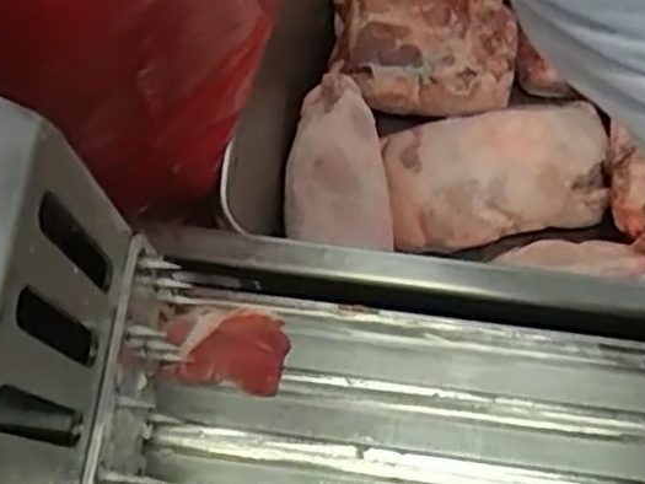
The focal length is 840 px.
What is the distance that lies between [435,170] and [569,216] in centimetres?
20.7

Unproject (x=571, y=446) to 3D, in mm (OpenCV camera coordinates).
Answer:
(149, 122, 507)

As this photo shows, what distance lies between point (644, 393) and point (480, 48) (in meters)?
0.86

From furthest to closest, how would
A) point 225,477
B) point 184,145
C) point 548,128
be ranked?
point 548,128
point 184,145
point 225,477

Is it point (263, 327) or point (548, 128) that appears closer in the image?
point (263, 327)

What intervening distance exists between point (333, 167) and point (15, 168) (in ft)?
2.92

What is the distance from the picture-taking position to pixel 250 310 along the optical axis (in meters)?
0.53

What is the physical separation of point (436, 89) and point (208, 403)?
880 millimetres

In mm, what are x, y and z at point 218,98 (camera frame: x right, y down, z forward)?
(-85, -116, 683)

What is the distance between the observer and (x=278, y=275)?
54.7 cm

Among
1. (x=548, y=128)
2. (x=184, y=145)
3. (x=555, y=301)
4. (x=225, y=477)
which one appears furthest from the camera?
(x=548, y=128)

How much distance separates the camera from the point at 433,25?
4.256 feet

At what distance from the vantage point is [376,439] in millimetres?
510

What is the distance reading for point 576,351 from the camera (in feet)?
1.72

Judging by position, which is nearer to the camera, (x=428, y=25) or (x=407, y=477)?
(x=407, y=477)

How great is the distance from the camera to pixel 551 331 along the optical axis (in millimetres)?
535

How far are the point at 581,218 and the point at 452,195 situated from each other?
0.20 meters

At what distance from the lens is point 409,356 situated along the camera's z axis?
52.3cm

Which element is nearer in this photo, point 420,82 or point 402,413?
point 402,413

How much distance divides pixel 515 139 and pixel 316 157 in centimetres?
31.5

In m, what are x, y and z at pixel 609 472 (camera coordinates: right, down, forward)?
(0.170, 0.137, 0.504)

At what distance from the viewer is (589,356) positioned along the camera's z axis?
0.52 m

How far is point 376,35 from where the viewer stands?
4.287ft
